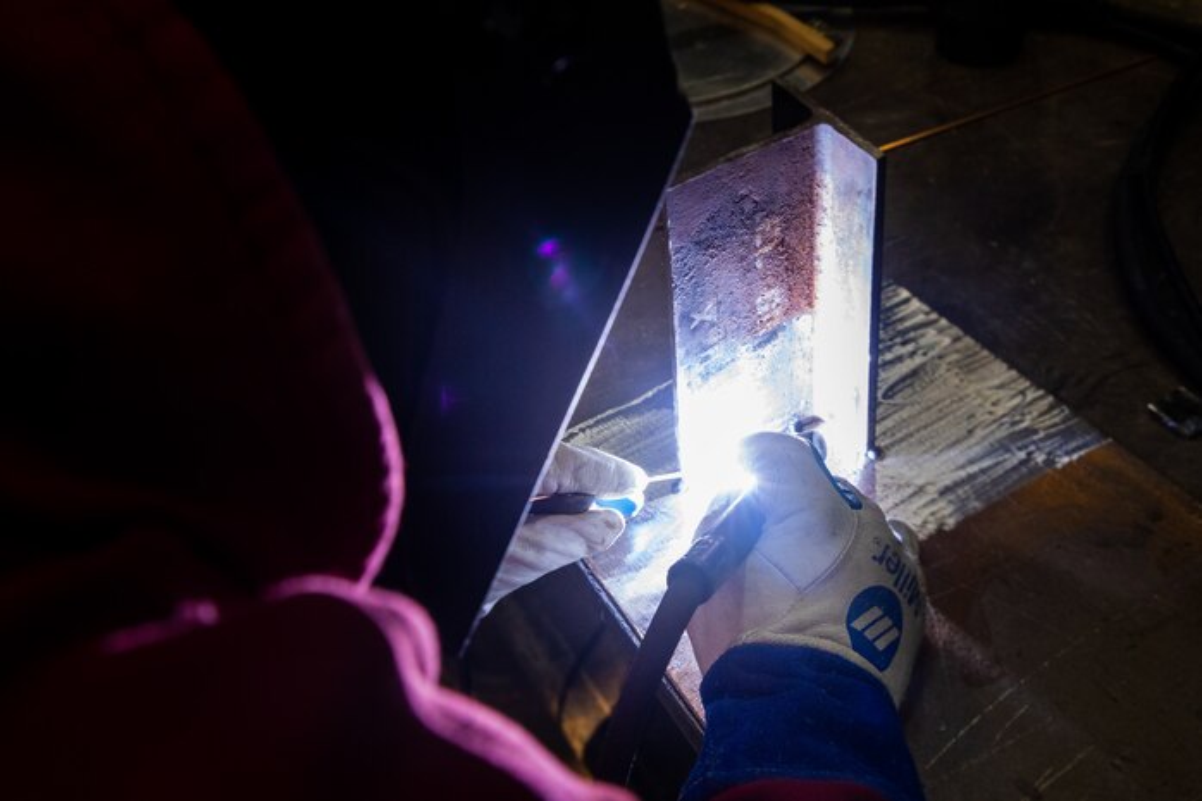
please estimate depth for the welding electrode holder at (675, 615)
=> 65.4 cm
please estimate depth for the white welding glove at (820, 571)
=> 68.5 cm
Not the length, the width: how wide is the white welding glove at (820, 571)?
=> 12.9 cm
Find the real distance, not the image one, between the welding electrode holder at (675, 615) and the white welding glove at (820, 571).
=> 8.7 cm
